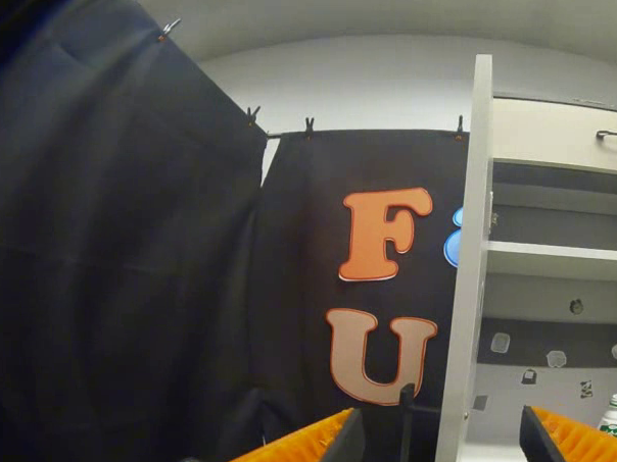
<question>Which is farther from the spot the photo was taken from, point 169,184 or point 452,82?</question>
<answer>point 452,82</answer>
<question>Which is farther from the spot the photo was taken from, point 346,402 or point 337,61?</question>
<answer>point 337,61</answer>
<question>Which is farther from the spot the photo was taken from, point 435,368 or point 232,47?</question>
<answer>point 232,47</answer>
<question>How much distance separates the camera from point 311,142?</question>
<answer>115.1 centimeters</answer>
<question>How far would I have to move to get from point 311,142 to point 169,184 in a straight line?</question>
<answer>57.8 centimeters</answer>
